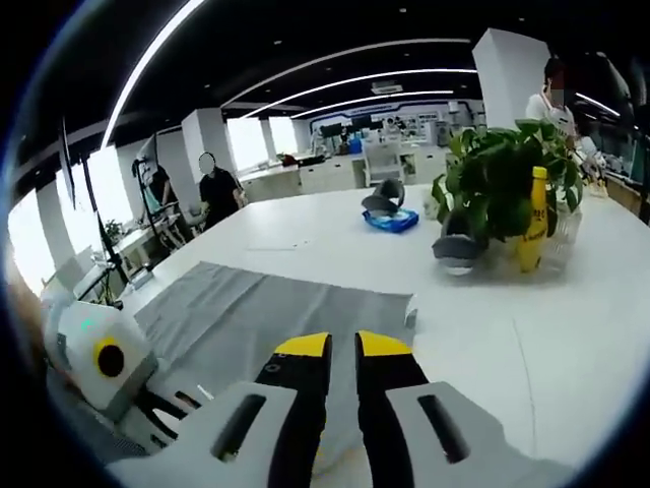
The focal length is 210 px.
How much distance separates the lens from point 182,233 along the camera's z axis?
217.6 centimetres

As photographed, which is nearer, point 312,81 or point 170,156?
point 170,156

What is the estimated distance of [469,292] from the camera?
32.4cm

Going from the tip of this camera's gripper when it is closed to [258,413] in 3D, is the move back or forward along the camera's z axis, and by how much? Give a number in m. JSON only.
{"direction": "back", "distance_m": 0.085}

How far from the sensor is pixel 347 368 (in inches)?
9.94

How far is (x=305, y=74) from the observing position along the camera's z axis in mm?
3623

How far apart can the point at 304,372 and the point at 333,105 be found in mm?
6623

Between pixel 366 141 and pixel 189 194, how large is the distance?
3.854 metres

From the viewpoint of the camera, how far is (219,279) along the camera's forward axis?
0.527m

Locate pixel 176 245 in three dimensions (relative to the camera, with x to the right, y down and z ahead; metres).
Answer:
(-1.892, 0.105, 1.999)

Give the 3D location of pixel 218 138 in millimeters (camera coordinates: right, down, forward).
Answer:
(-2587, -2133, 3815)

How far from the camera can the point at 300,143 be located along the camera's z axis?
5861 mm

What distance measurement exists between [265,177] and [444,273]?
3.308m

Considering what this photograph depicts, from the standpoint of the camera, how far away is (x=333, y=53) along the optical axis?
280.1cm

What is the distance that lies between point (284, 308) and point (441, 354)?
0.286 m

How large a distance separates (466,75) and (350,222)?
18.888ft

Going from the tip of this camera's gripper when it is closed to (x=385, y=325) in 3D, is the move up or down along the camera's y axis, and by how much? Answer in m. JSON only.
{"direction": "down", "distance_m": 0.084}

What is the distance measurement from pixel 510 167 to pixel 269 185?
3389 mm

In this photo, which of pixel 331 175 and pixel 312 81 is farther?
pixel 312 81

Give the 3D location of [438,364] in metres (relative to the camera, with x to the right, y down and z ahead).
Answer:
(0.133, 0.169, 0.224)

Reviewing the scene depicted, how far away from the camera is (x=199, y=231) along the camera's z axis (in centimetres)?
278.5

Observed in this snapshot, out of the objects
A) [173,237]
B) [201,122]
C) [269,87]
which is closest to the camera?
[173,237]

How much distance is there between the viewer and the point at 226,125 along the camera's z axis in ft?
14.521

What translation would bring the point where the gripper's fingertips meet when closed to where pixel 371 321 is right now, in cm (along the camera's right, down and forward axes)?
(4.3, 8.1, 19.6)

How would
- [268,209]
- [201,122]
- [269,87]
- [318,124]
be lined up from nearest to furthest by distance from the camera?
1. [268,209]
2. [201,122]
3. [269,87]
4. [318,124]

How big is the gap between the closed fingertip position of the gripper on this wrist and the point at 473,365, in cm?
21.6
